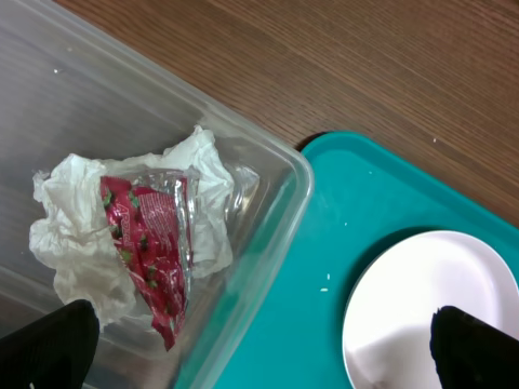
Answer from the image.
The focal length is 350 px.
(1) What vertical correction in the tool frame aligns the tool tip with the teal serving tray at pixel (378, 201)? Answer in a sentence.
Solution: Move 7.7 cm down.
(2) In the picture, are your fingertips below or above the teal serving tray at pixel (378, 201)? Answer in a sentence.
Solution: In the picture, the fingertips are below the teal serving tray at pixel (378, 201).
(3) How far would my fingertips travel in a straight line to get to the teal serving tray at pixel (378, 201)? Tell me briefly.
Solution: 25.8 cm from the fingertips.
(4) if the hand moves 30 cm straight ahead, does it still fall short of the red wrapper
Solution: no
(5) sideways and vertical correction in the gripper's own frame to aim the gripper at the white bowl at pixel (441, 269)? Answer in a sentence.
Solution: It's 17.0 cm right and 14.1 cm down.
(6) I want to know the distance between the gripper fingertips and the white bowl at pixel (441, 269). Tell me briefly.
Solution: 29.9 cm, roughly.
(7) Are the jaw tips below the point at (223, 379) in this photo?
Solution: No.
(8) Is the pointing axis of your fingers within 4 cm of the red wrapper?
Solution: no
